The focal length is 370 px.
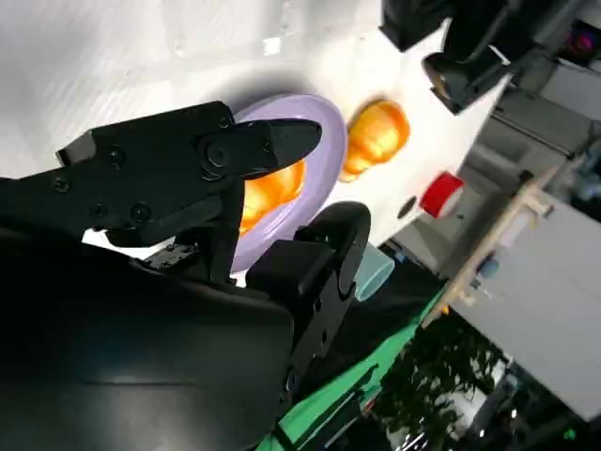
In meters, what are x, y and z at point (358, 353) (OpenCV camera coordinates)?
(0.151, 0.326, 0.961)

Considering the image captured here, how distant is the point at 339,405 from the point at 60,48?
3.816 feet

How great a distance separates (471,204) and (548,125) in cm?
50.2

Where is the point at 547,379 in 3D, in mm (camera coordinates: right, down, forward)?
(1479, 902, 2185)

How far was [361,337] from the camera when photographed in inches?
39.14

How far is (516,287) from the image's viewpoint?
2.02 meters

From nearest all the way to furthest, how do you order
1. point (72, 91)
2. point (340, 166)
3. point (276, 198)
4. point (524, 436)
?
point (72, 91), point (276, 198), point (340, 166), point (524, 436)

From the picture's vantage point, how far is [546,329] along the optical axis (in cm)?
202.7

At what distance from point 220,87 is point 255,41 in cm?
4.0

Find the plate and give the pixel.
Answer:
[310, 173]

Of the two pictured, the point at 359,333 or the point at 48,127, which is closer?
the point at 48,127

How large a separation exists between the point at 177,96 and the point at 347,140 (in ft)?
0.68

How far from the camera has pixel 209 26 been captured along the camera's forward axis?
0.734 feet

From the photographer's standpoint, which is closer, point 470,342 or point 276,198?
point 276,198

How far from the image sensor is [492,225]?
171.0 cm

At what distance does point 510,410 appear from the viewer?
4526 mm

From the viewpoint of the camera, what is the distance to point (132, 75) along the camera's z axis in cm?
20.7

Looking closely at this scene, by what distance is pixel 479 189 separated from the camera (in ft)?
6.09
